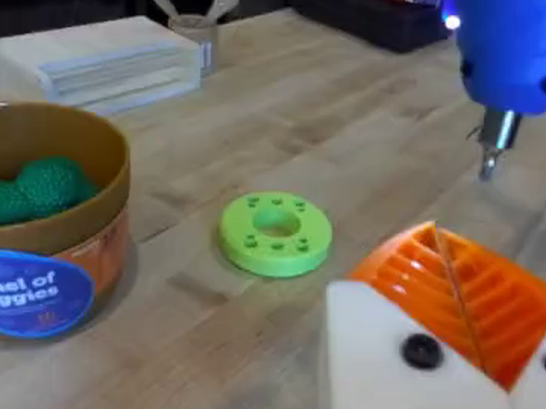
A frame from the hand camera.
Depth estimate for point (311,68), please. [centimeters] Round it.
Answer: approx. 76 cm
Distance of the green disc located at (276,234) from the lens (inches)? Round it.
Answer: approx. 17 in
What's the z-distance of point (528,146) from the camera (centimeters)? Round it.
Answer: approx. 64 cm
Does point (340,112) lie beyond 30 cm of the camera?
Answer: yes
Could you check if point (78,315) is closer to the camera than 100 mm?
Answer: no
